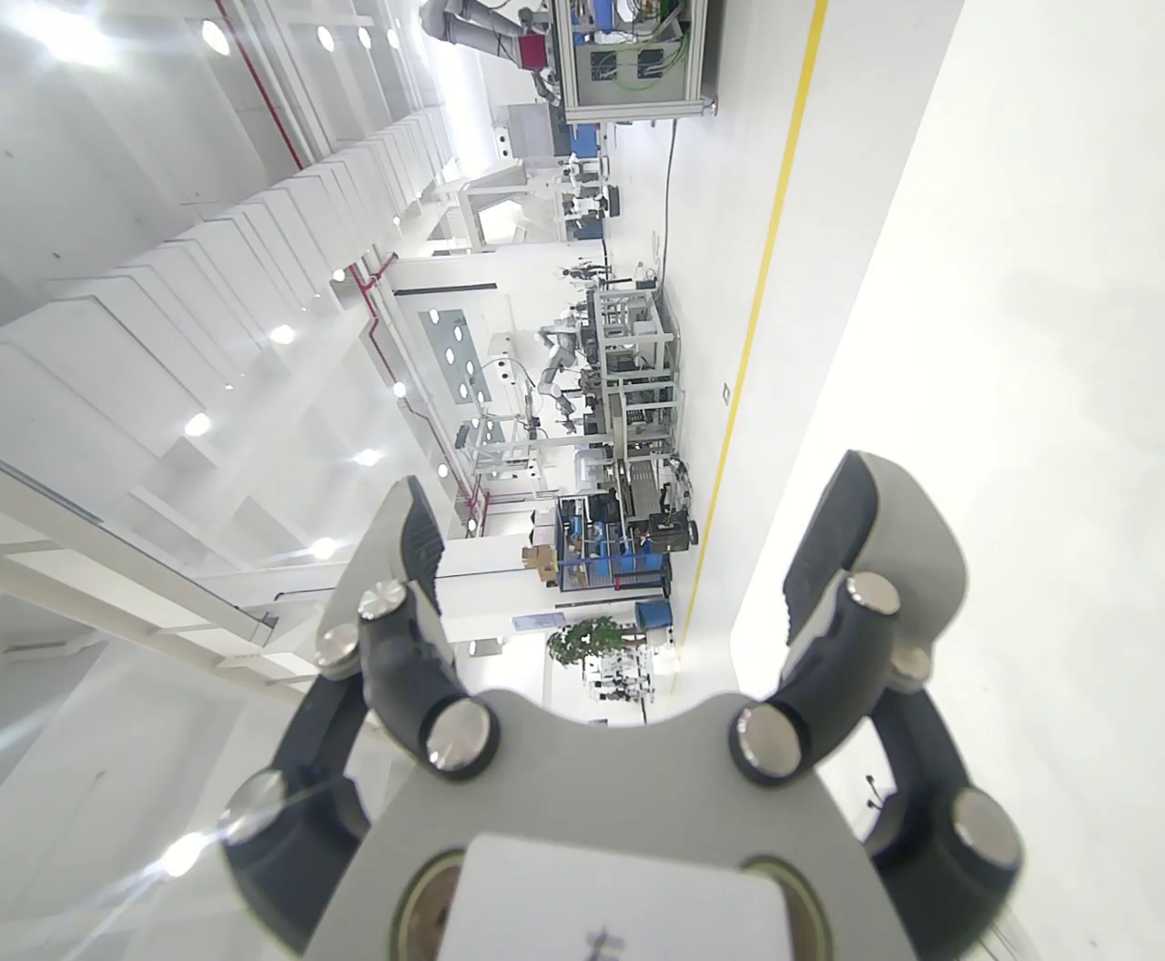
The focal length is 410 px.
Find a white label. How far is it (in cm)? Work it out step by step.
Pixel: (528, 899)
Edge pixels: (454, 897), (783, 897)
Span in the image = 783 - 454 = 329 px
Actual span ~ 3.5 cm
Distance from the camera = focal length * actual span / span in the image = 410 * 3.5 / 329 = 4.4 cm
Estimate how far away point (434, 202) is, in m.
6.089
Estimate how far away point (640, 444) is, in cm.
493.7
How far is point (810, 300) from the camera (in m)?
1.688
